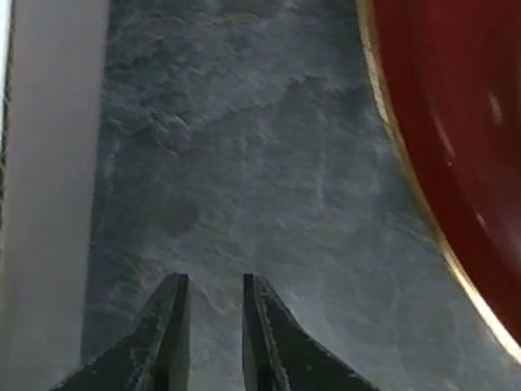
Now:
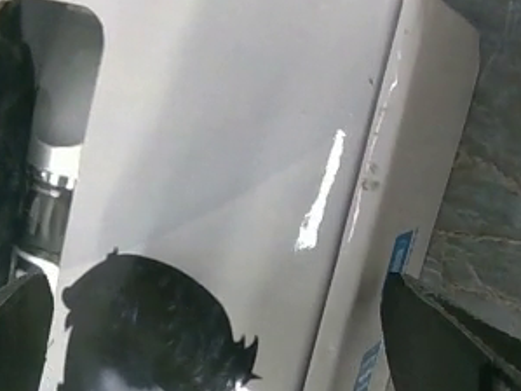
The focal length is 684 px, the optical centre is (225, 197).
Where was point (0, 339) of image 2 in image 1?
on the gripper
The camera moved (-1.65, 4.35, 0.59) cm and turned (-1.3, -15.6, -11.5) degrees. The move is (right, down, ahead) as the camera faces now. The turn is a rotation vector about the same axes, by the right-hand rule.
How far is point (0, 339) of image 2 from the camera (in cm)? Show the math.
Match in image 1: it moves with the camera, so can't triangulate
Depth ≈ 11.7 cm
